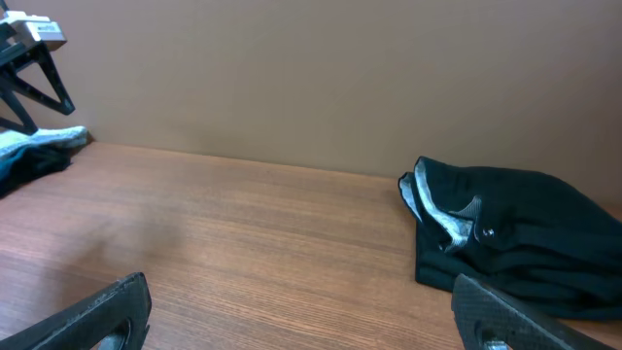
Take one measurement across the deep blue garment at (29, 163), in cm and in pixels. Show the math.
Actual size ≈ 6.0 cm
Edges: (22, 147), (36, 178)
Apparent size = √((36 − 22)² + (178 − 147)²) = 34 px
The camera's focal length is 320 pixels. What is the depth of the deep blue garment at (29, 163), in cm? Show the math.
Depth = focal length × actual size ÷ apparent size = 320 × 6.0 ÷ 34 = 56.5 cm
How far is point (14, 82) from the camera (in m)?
0.320
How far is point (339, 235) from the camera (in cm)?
44.1
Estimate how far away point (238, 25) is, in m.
0.561
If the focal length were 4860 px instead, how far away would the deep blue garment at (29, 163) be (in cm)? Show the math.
Depth = focal length × actual size ÷ apparent size = 4860 × 6.0 ÷ 34 = 857.6 cm
